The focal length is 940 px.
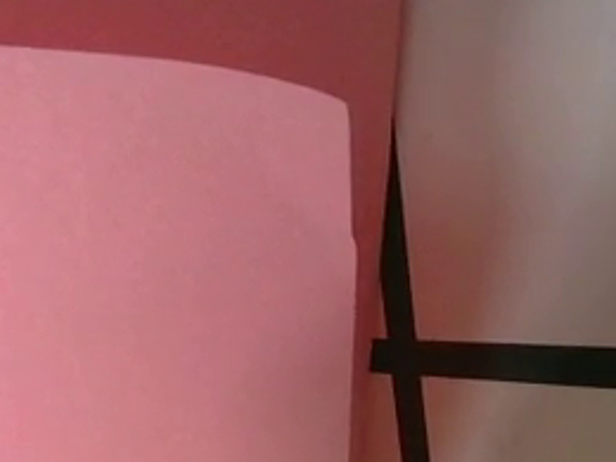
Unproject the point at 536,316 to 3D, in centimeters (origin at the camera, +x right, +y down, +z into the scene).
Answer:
(2.2, 0.8, 9.1)

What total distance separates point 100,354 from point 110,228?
1.7cm

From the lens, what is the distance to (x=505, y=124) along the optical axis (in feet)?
0.30

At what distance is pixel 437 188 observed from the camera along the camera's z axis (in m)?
0.10

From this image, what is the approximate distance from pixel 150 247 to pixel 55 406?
0.03 metres

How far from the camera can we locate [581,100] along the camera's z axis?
8.6 cm

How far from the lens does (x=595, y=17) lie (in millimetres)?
84

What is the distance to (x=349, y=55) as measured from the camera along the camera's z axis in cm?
9.5

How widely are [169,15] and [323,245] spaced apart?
2.9cm

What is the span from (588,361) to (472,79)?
2.9 centimetres

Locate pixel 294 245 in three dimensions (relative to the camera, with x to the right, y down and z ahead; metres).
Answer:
(-0.001, 0.001, 0.091)

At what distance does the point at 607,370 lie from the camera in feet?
0.29

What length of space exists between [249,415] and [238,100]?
35 mm

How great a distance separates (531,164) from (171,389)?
4.6 centimetres

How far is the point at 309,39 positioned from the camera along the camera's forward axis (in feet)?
0.31

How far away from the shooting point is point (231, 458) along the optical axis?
0.10 m

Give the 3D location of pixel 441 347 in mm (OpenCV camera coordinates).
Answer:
(14, 12, 99)

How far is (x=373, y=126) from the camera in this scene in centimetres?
9.7
